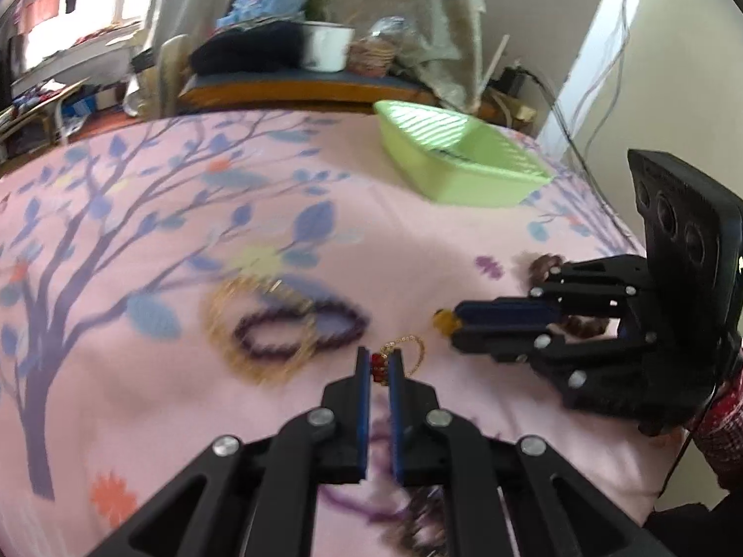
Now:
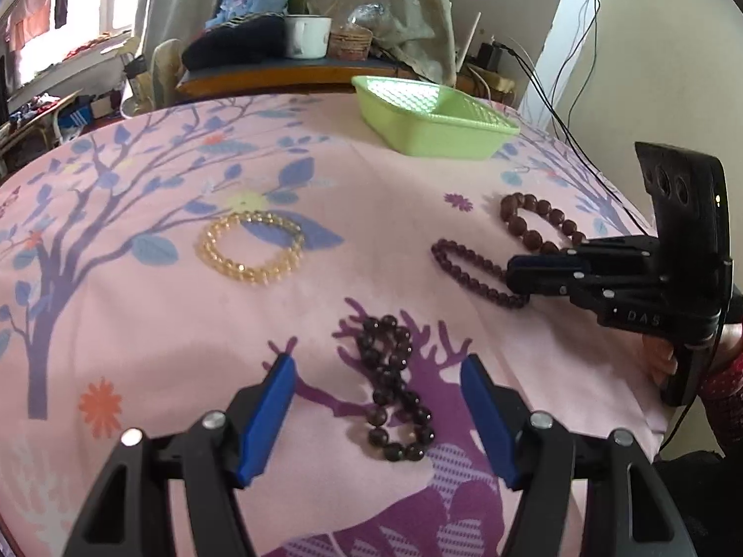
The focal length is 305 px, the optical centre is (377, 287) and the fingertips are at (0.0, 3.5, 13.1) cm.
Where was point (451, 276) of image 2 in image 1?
[485, 367]
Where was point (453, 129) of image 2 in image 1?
[487, 180]
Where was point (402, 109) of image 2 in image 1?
[431, 151]
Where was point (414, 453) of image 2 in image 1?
[444, 550]
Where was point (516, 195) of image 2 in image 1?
[545, 258]
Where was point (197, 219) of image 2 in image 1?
[200, 282]
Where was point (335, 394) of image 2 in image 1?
[367, 505]
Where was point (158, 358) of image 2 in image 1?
[169, 462]
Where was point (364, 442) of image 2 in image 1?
[397, 545]
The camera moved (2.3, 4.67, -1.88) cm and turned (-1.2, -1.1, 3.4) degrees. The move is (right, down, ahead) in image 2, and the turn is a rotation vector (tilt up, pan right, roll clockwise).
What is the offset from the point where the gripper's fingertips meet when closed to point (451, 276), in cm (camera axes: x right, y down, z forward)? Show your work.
Match in image 1: (485, 367)
Lens distortion: small
Corrected for the turn = (485, 367) rotated by (1.2, 1.1, -3.4) degrees = (495, 354)
Parallax in y = 354 − 276 = 78 px
Pixels from centre = 354 − 287 = 67 px
Depth = (focal length × move down − pixels from centre × move ahead) / parallax = (305 × 4.67 − 67 × (-1.88)) / 78 = (1424.35 − (-125.96)) / 78 = 1550.31 / 78 = 19.9 cm
Right of the camera = (x − centre x) × depth / focal length = (451 − 377) × 19.9 / 305 = 4.8 cm
Down from the camera = (y − centre y) × depth / focal length = (276 − 287) × 19.9 / 305 = -0.7 cm
From the fingertips = (right, down, depth) − fingertips = (4.8, -0.7, 19.9) − (0.0, 3.5, 13.1) = (4.8, -4.2, 6.8) cm
Between the fingers? no
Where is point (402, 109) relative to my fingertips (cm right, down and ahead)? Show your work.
Match in image 1: (431, 151)
Lens distortion: too large to triangulate
Depth by eye ≈ 23.9 cm
Right of the camera ≈ 2.3 cm
Down from the camera ≈ -15.9 cm
From the fingertips = (right, down, depth) − fingertips = (2.3, -15.9, 23.9) − (0.0, 3.5, 13.1) = (2.3, -19.4, 10.8) cm
Between the fingers? no
